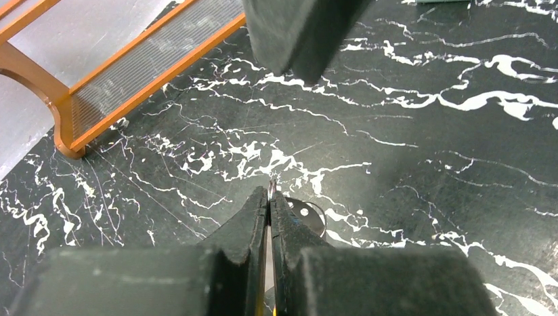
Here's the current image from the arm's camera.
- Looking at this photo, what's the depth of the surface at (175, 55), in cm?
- Around 43.7 centimeters
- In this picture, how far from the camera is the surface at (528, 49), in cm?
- Around 24.5 centimeters
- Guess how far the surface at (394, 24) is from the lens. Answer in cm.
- Around 32.1 centimeters
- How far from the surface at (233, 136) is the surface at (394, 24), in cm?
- Around 21.4 centimeters
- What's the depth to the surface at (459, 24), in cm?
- Around 28.6 centimeters
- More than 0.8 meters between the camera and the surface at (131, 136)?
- No
